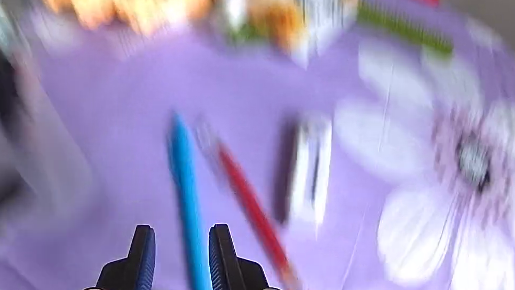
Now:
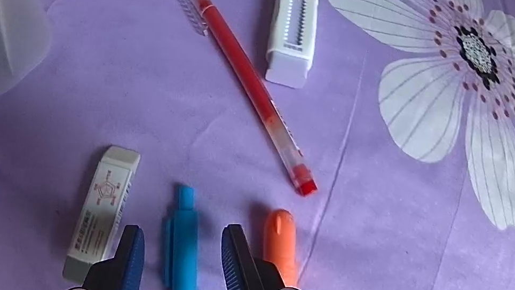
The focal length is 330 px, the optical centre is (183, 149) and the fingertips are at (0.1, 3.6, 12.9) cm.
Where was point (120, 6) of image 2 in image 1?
[148, 152]
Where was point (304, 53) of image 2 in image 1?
[317, 209]
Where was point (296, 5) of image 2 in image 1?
[312, 152]
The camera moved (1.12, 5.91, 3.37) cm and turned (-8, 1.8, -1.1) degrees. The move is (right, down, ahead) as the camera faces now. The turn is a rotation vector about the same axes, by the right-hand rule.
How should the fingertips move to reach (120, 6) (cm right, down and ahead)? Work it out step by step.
Same point in image 1: (148, 152)
Lens distortion: too large to triangulate
Estimated depth ≈ 19.0 cm
Right of the camera ≈ -4.0 cm
Down from the camera ≈ -8.9 cm
Offset = (right, down, depth) - fingertips = (-4.0, -8.9, 19.0) - (0.1, 3.6, 12.9) = (-4.1, -12.5, 6.1) cm
If I closed now, would that point be between the fingertips? no
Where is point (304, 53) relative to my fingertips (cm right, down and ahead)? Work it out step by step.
Same point in image 1: (317, 209)
Lens distortion: too large to triangulate
Estimated depth ≈ 15.3 cm
Right of the camera ≈ 6.1 cm
Down from the camera ≈ -4.8 cm
Offset = (right, down, depth) - fingertips = (6.1, -4.8, 15.3) - (0.1, 3.6, 12.9) = (6.0, -8.4, 2.4) cm
If I closed now, would that point be between the fingertips? no
